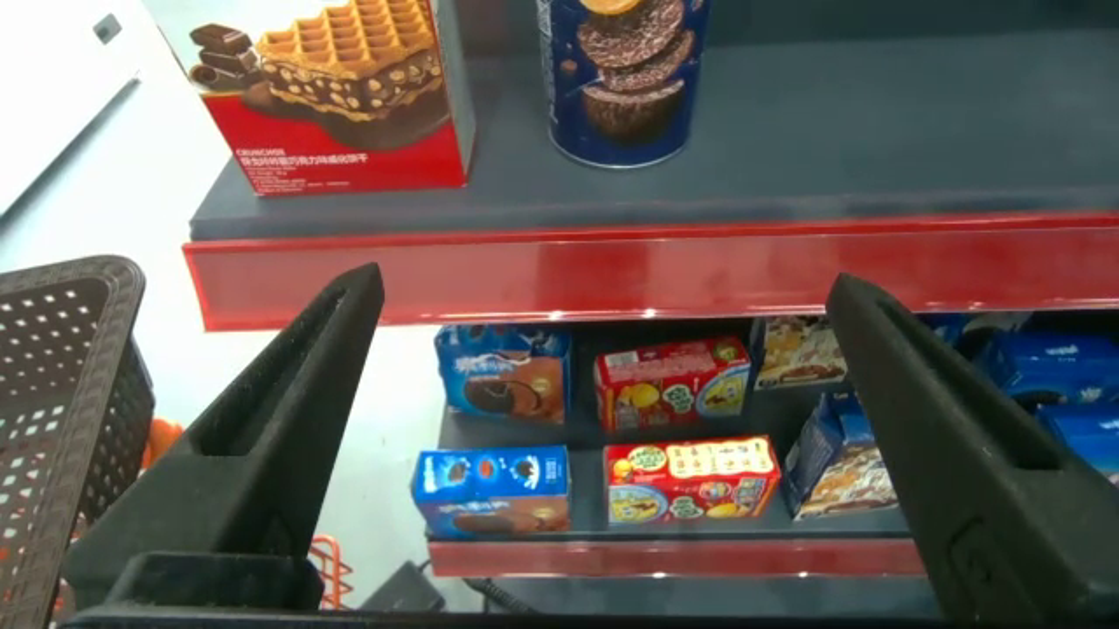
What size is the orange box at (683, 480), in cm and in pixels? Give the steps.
Real span ≈ 14.8 cm
Opposite edges: (608, 485), (780, 475)
Span in pixels = sqrt((780 - 608)^2 + (485 - 475)^2) = 172 px
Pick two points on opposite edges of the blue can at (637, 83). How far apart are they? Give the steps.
Real span ≈ 6.3 cm
Opposite edges: (546, 83), (696, 83)
Span in pixels = 696 - 546 = 150 px
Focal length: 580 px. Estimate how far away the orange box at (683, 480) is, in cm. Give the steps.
Distance = focal length * real span / span in pixels = 580 * 14.8 / 172 = 49.9 cm
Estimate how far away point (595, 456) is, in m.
0.587
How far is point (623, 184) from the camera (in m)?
0.248
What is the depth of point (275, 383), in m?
0.093
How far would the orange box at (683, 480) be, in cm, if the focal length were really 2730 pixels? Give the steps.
Distance = focal length * real span / span in pixels = 2730 * 14.8 / 172 = 234.9 cm
